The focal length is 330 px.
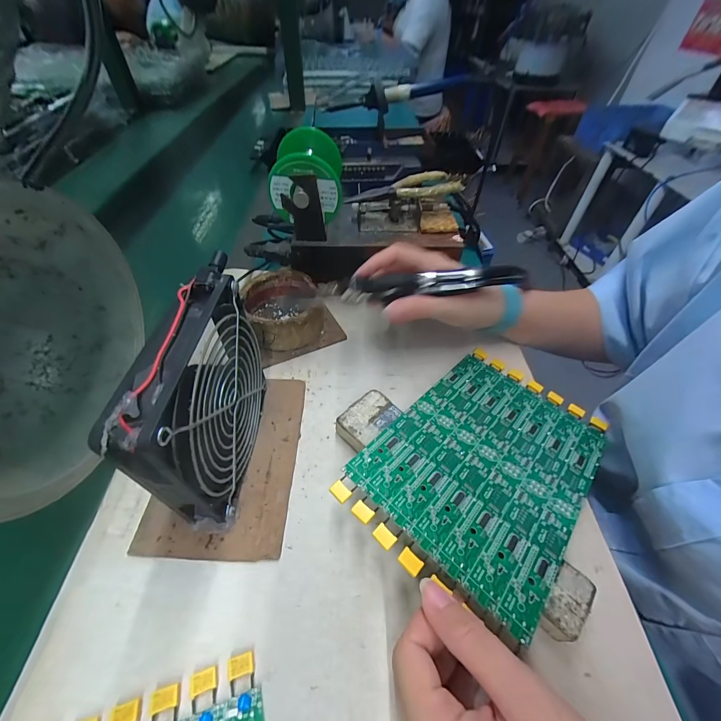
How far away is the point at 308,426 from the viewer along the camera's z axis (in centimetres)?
27.7

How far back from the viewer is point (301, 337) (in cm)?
31.9

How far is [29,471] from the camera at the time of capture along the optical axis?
18.6 cm

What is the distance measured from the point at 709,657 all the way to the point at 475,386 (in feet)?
0.666

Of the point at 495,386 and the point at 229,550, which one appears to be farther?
the point at 495,386

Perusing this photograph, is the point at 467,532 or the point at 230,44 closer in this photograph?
the point at 467,532

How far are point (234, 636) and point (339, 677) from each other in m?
0.064

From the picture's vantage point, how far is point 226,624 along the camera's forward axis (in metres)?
0.191

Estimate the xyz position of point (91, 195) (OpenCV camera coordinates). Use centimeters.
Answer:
(-58.3, -35.6, 70.8)

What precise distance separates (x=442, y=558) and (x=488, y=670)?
0.053m

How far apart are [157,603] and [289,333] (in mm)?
211

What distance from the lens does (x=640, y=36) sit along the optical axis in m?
1.774

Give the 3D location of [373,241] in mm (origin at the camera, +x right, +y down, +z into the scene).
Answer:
(14, -124, 340)

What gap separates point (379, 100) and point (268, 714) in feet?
1.858

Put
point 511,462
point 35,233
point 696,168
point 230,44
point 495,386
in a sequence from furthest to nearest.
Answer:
point 230,44 → point 696,168 → point 495,386 → point 511,462 → point 35,233

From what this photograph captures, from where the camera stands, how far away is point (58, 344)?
9.33 inches

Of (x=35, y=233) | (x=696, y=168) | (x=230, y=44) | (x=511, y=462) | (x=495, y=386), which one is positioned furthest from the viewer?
(x=230, y=44)

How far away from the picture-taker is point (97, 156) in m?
0.717

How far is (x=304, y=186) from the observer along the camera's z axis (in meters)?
0.293

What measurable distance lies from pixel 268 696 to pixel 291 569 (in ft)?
0.188

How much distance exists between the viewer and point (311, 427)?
0.905 ft

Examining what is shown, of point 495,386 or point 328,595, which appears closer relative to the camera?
point 328,595

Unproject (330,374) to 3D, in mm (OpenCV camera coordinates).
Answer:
(-29, 13, 313)
